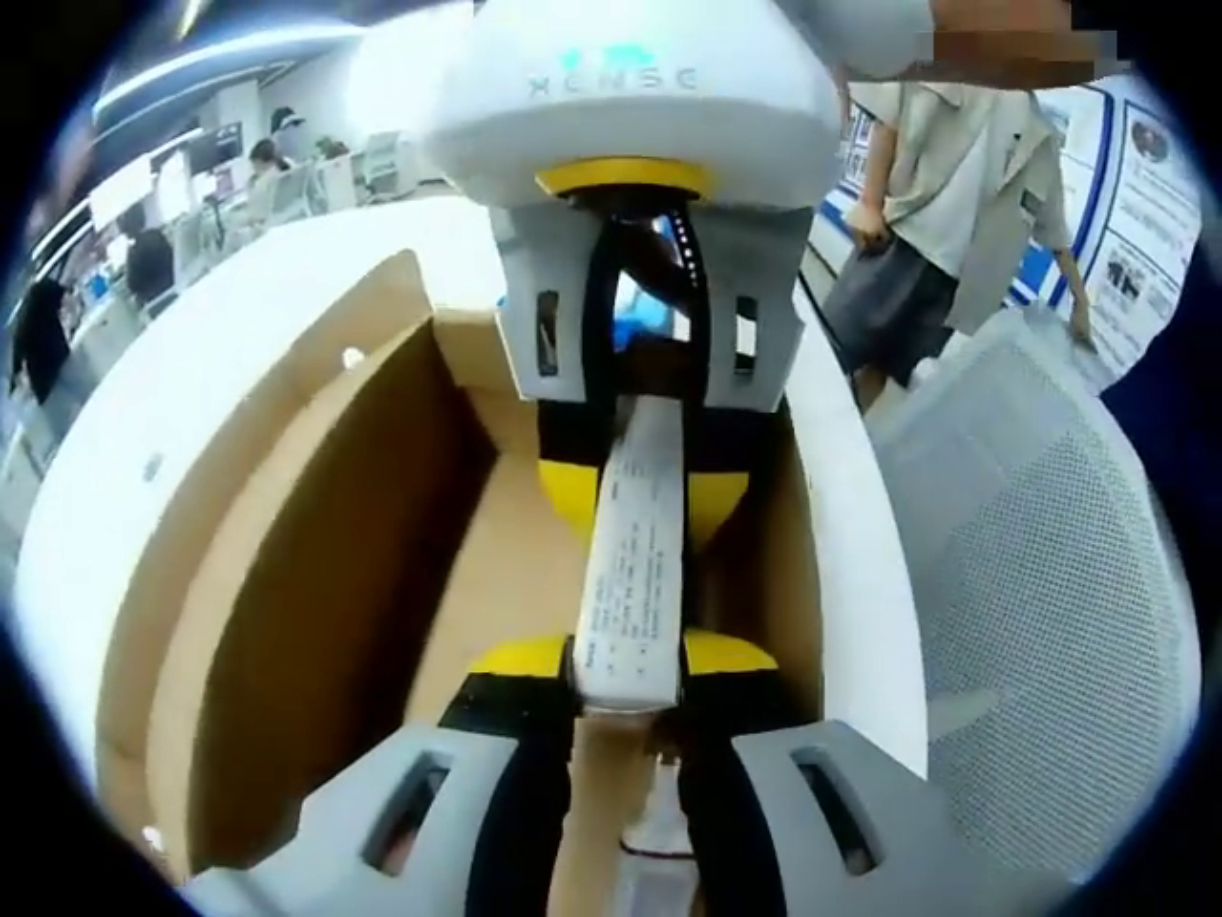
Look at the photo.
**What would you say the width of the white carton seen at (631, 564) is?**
roughly 2.7 cm

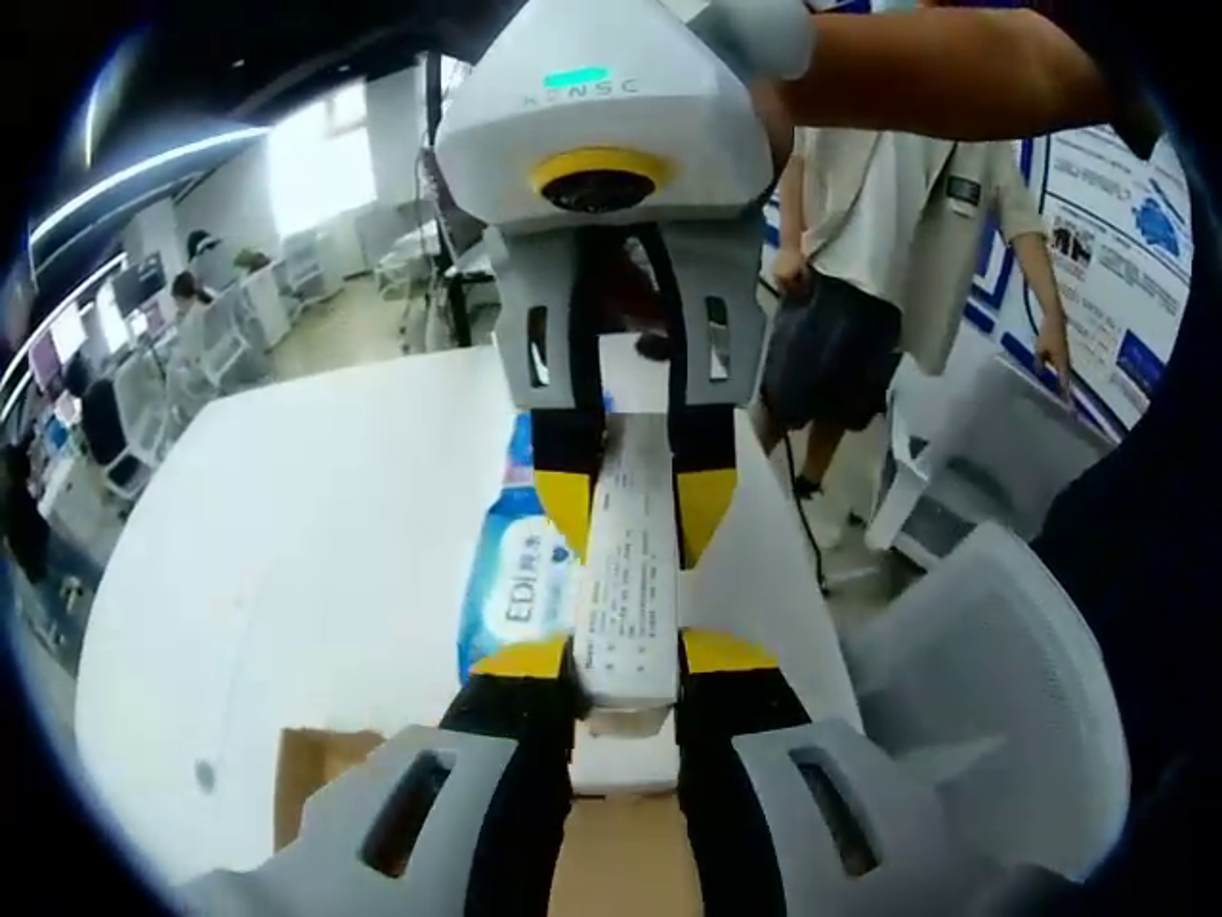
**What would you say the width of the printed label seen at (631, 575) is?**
roughly 2.9 cm

